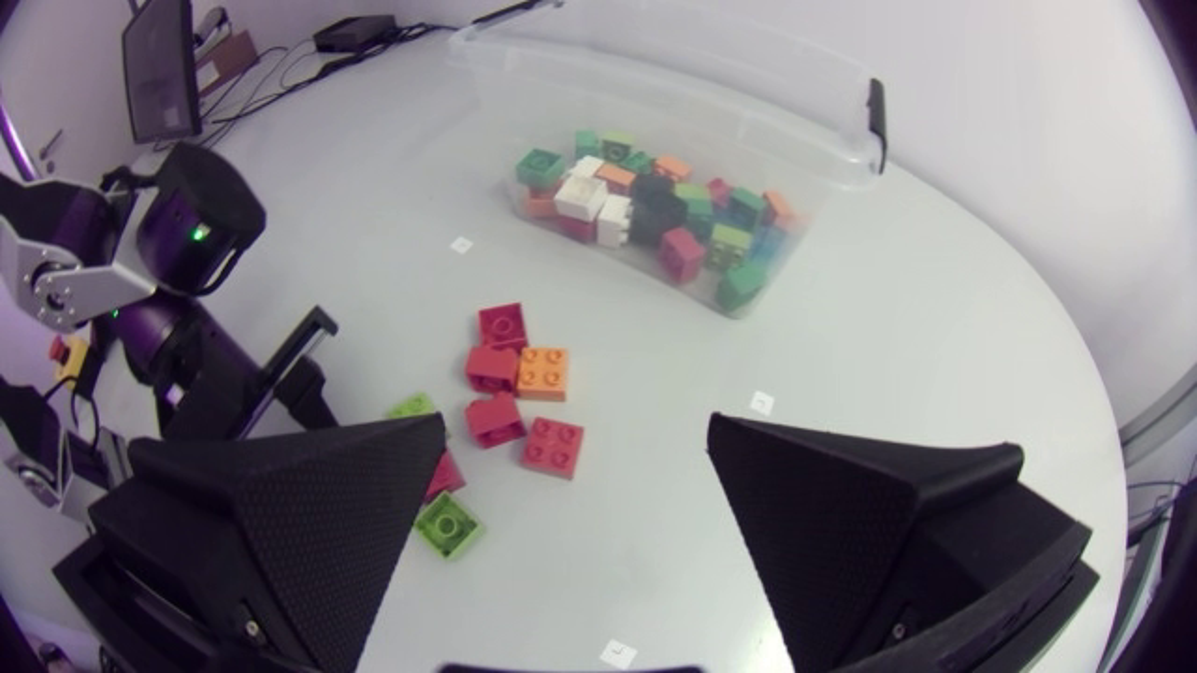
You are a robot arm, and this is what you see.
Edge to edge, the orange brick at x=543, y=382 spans 3.2 centimetres.
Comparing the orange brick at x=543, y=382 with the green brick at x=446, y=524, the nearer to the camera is the green brick.
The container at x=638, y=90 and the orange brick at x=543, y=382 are 18.4 centimetres apart.
